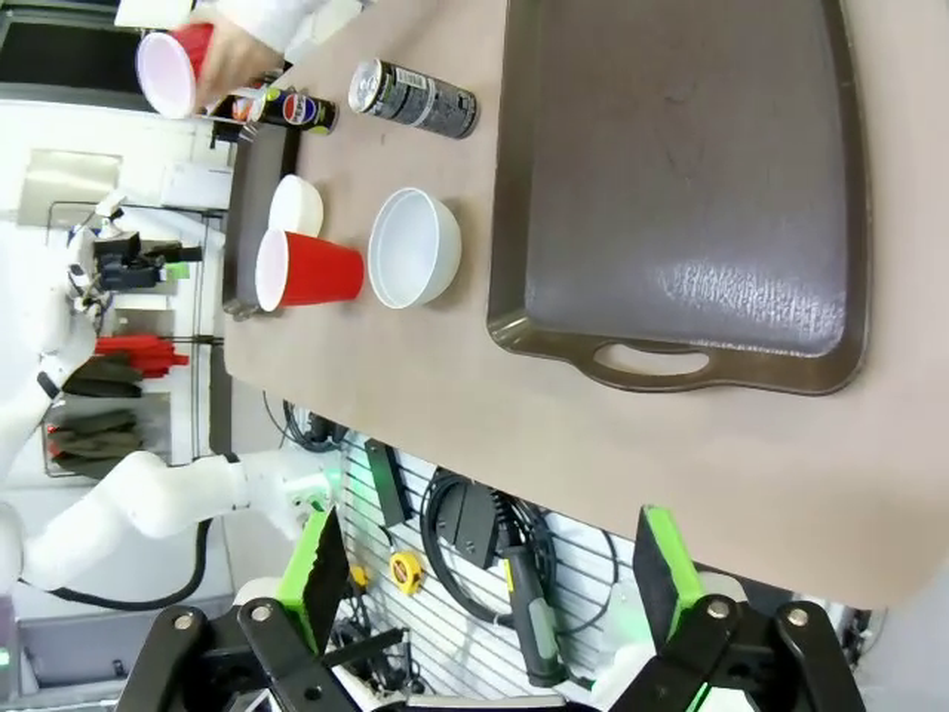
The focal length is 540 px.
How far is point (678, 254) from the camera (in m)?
0.334
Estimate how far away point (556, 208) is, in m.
0.410
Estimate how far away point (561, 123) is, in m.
0.402
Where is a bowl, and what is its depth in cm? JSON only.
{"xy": [411, 248], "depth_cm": 54.4}
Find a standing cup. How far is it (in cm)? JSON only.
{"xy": [307, 269], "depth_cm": 56.7}
